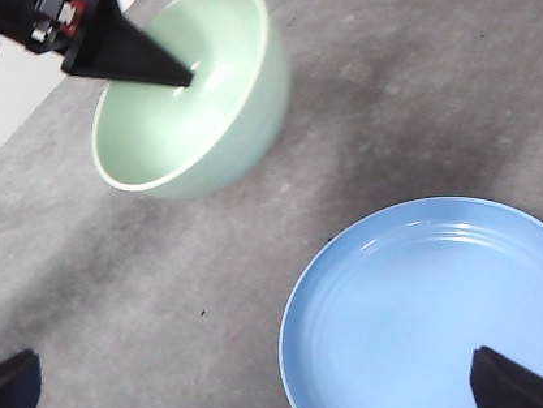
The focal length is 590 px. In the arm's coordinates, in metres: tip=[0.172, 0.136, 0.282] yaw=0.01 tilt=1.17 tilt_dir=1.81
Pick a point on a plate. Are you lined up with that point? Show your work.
Plate: pixel (440, 340)
Going straight down, the gripper lands: below the image
Error right in the image ≈ 0.005 m
Error up in the image ≈ 0.142 m
Image right, in the arm's axes = (cos(yaw), sin(yaw)) = (cos(0.01), sin(0.01)) = (1.000, 0.010)
Image up, in the arm's axes = (-sin(yaw), cos(yaw)) = (-0.010, 1.000)
Move = error right × image right + error up × image up = 0.005 × (1.000, 0.010) + 0.142 × (-0.010, 1.000) = (0.004, 0.142) m
Goal = tip + move = (0.172, 0.136) + (0.004, 0.142) = (0.176, 0.278) m
Length of the move = √(0.004² + 0.142²) = 0.142 m
Lined up (within 0.02 m)? 0.142 ≥ 0.02, so no
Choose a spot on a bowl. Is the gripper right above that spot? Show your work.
Bowl: pixel (199, 99)
Going straight down, the gripper lands: below the image
Error right in the image ≈ -0.099 m
Error up in the image ≈ 0.288 m
Image right, in the arm's axes = (cos(yaw), sin(yaw)) = (cos(0.01), sin(0.01)) = (1.000, 0.010)
Image up, in the arm's axes = (-sin(yaw), cos(yaw)) = (-0.010, 1.000)
Move = error right × image right + error up × image up = -0.099 × (1.000, 0.010) + 0.288 × (-0.010, 1.000) = (-0.102, 0.287) m
Goal = tip + move = (0.172, 0.136) + (-0.102, 0.287) = (0.070, 0.423) m
Length of the move = √((-0.102)² + 0.287²) = 0.305 m
Lined up (within 0.02 m)? 0.305 ≥ 0.02, so no
